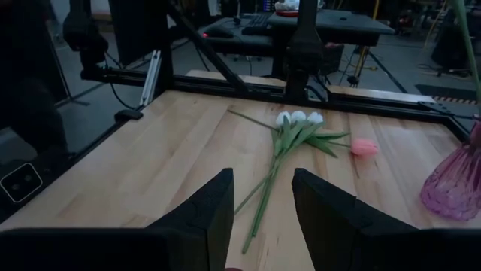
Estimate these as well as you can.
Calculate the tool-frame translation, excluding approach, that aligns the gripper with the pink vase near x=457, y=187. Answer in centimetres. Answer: right 27.2 cm; down 12.0 cm
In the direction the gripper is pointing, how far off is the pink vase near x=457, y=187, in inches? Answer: 7.1 in
